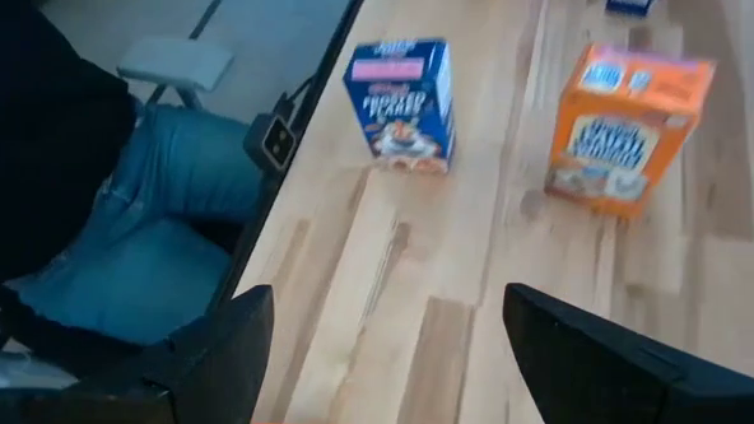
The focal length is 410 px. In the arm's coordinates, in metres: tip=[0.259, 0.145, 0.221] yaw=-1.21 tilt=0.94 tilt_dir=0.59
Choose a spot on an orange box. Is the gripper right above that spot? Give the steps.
Orange box: pixel (633, 96)
Where the gripper would land: (461, 414)
Error right in the picture ~ 0.128 m
Error up in the picture ~ 0.154 m
Picture right, in the arm's axes = (cos(yaw), sin(yaw)) = (cos(-1.21), sin(-1.21)) = (0.353, -0.936)
Picture up, in the arm's axes = (-sin(yaw), cos(yaw)) = (0.936, 0.353)
Move = error right * picture right + error up * picture up = 0.128 * (0.353, -0.936) + 0.154 * (0.936, 0.353) = (0.189, -0.065) m
Goal = tip + move = (0.259, 0.145) + (0.189, -0.065) = (0.448, 0.080) m
Distance to move = sqrt(0.189**2 + (-0.065)**2) = 0.200 m
Lined up (within 0.02 m)? 0.200 >= 0.02, so no
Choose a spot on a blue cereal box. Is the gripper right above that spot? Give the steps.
Blue cereal box: pixel (399, 70)
Where the gripper would land: (461, 414)
Error right in the picture ~ -0.008 m
Error up in the picture ~ 0.216 m
Picture right, in the arm's axes = (cos(yaw), sin(yaw)) = (cos(-1.21), sin(-1.21)) = (0.353, -0.936)
Picture up, in the arm's axes = (-sin(yaw), cos(yaw)) = (0.936, 0.353)
Move = error right * picture right + error up * picture up = -0.008 * (0.353, -0.936) + 0.216 * (0.936, 0.353) = (0.199, 0.084) m
Goal = tip + move = (0.259, 0.145) + (0.199, 0.084) = (0.458, 0.229) m
Distance to move = sqrt(0.199**2 + 0.084**2) = 0.216 m
Lined up (within 0.02 m)? 0.216 >= 0.02, so no
